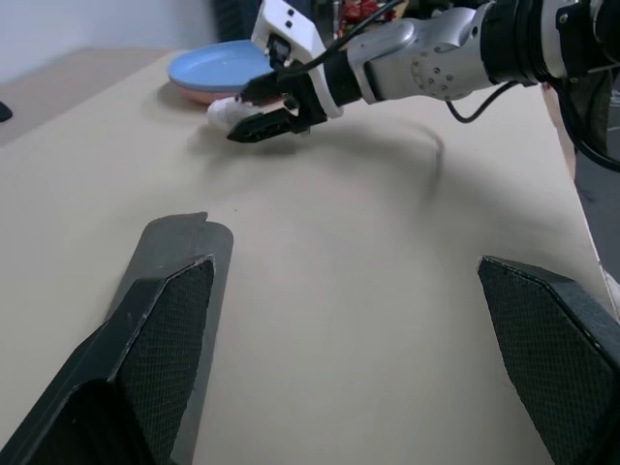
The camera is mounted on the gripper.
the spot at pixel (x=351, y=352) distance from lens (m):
0.22
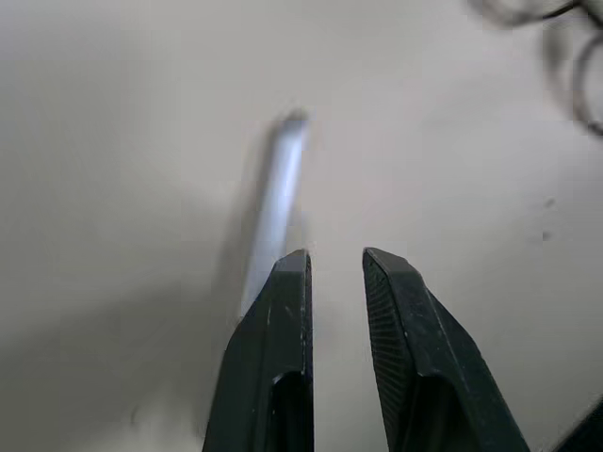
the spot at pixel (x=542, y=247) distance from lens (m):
0.16
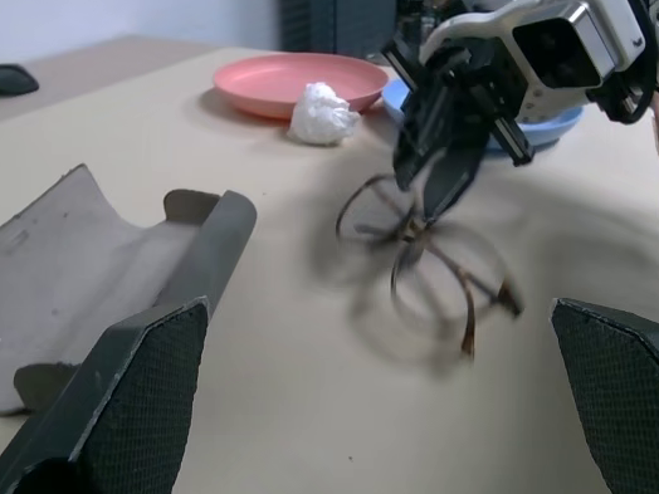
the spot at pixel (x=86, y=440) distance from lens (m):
0.06
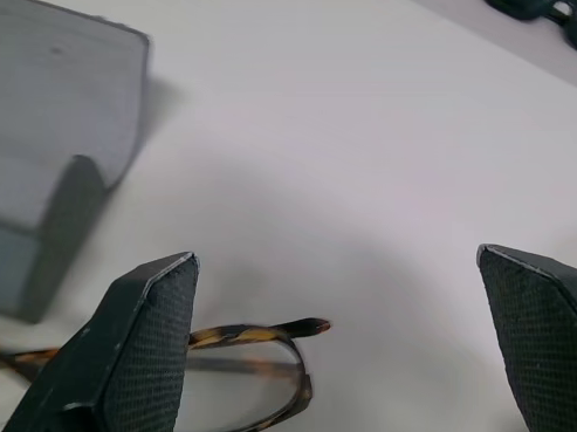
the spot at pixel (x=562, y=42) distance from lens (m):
0.41
